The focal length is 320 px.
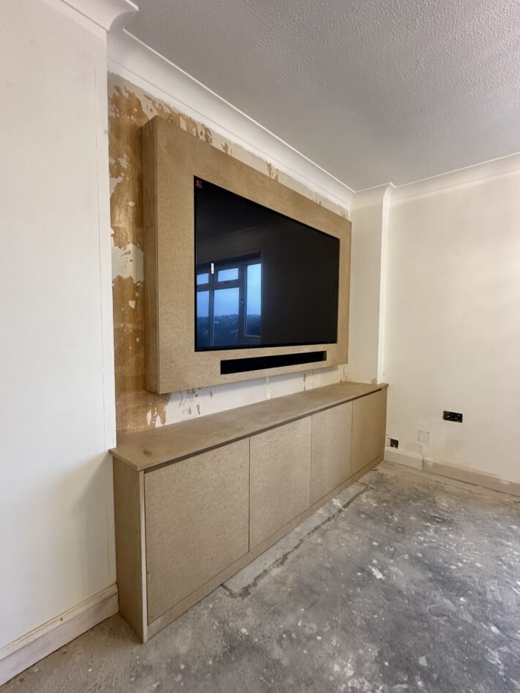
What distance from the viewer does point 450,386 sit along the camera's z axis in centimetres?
292

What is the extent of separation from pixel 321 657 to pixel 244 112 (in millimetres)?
2836

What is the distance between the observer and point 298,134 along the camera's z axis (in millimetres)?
2233

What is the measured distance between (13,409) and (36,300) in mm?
416

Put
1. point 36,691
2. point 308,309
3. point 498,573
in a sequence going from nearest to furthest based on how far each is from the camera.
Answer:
point 36,691 → point 498,573 → point 308,309

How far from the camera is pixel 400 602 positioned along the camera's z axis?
1.55 m

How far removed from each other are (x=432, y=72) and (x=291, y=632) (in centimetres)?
279

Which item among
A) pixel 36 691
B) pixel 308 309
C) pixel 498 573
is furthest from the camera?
pixel 308 309

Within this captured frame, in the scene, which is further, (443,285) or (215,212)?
(443,285)

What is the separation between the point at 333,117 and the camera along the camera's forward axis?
2.05 metres

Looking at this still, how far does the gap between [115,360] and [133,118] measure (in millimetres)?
1233

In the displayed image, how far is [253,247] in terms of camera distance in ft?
6.80

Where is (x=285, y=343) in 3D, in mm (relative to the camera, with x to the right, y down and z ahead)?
(186, -17, 2407)

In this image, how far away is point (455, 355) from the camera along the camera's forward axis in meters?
2.89

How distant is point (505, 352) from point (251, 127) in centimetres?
262

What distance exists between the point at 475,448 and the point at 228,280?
259cm

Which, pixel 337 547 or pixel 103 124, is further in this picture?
pixel 337 547

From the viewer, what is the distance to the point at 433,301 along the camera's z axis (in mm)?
2992

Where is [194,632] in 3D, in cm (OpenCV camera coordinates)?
(-29, 125, 135)

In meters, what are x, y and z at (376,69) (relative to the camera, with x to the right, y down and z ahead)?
(0.60, -1.42, 1.66)

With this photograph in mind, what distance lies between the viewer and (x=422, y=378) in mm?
3065

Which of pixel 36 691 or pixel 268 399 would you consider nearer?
pixel 36 691

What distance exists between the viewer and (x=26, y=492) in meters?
1.18
